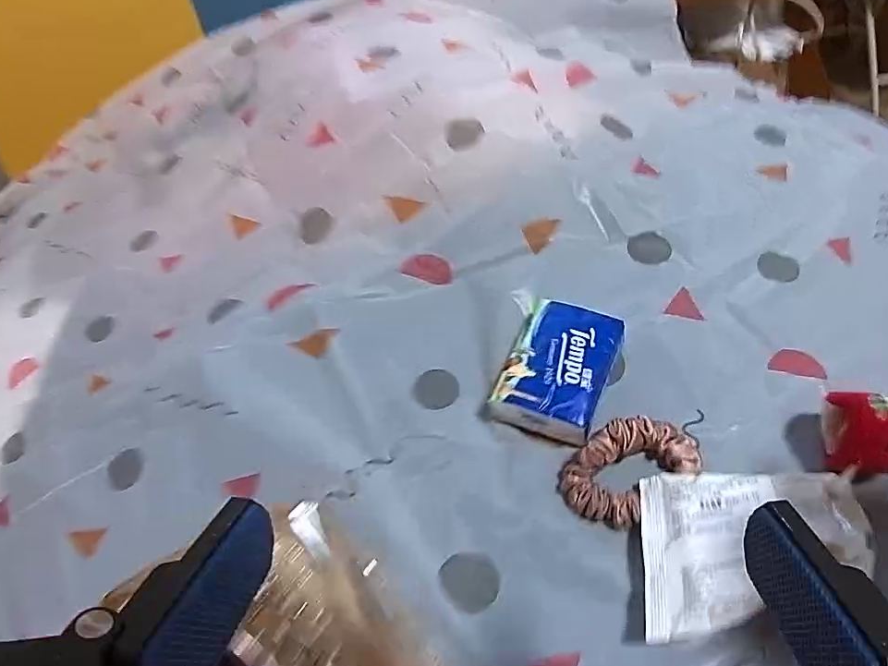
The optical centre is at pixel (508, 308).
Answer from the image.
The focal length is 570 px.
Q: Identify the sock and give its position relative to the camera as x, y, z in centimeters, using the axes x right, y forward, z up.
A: (19.2, 24.3, -4.9)
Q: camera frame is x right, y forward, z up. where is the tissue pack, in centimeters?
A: (2.8, 30.3, -2.0)
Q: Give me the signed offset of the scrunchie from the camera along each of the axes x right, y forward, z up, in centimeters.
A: (6.4, 29.4, -7.3)
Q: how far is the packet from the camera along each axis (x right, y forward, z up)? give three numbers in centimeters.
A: (9.1, 23.7, -10.0)
